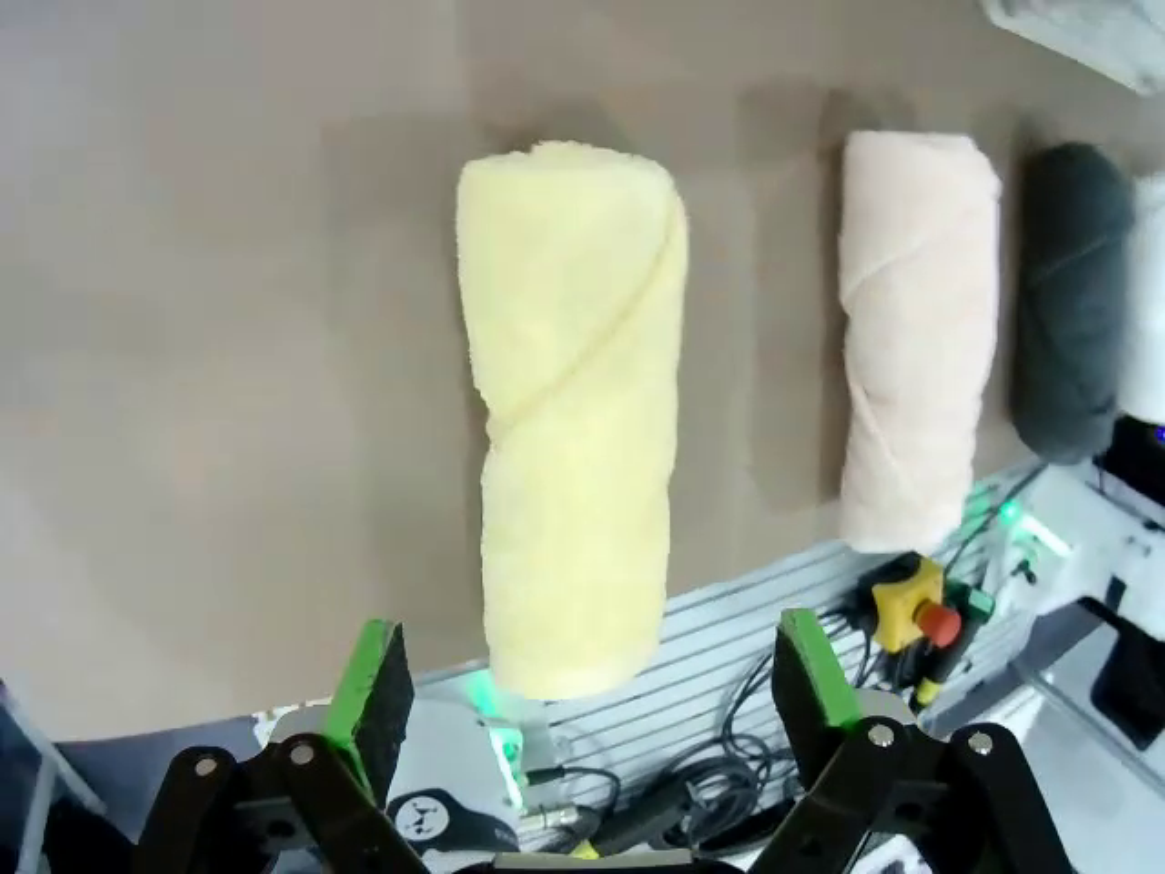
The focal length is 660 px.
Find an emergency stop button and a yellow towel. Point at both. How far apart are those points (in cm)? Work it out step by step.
Emergency stop button: at (920, 612), depth ≈ 60.1 cm
Yellow towel: at (574, 410), depth ≈ 21.7 cm
Offset across the image ≈ 39.3 cm
Depth offset = 60.1 - 21.7 = 38.4 cm
Total distance = √(offset across the image² + depth offset²) = √(39.3² + 38.4²) = 54.9 cm
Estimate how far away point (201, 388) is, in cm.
23.2
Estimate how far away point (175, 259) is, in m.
0.21
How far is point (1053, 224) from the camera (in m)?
0.32
